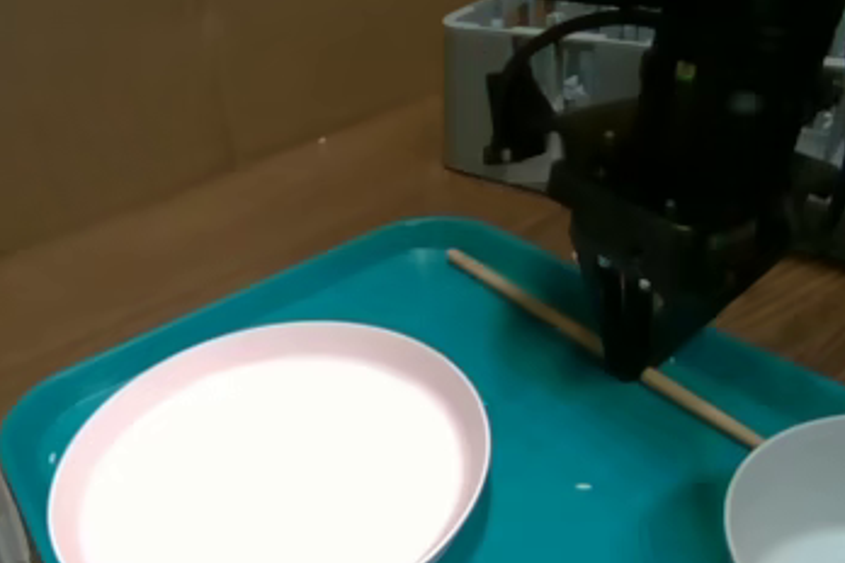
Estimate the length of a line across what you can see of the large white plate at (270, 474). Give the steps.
Actual span ≈ 18.3 cm
Edge pixels: (51, 539), (487, 430)
Span in pixels = √((487 - 51)² + (539 - 430)²) = 449 px
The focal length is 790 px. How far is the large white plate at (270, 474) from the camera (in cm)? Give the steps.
Depth = focal length · actual span / span in pixels = 790 · 18.3 / 449 = 32.2 cm
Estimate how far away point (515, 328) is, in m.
0.411
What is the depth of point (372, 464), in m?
0.340
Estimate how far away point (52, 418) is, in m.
0.401
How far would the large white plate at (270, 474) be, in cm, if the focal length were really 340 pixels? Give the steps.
Depth = focal length · actual span / span in pixels = 340 · 18.3 / 449 = 13.9 cm
